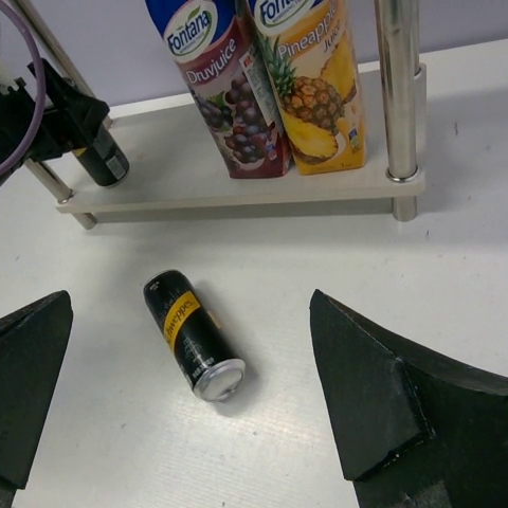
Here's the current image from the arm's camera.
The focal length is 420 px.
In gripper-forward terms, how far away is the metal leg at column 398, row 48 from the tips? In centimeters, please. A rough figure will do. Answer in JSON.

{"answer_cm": 23}

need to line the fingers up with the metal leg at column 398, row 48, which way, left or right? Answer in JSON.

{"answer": "right"}

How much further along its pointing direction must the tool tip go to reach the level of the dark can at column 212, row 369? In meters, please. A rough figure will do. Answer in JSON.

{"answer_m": 0.08}

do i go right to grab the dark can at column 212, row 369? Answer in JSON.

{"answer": true}

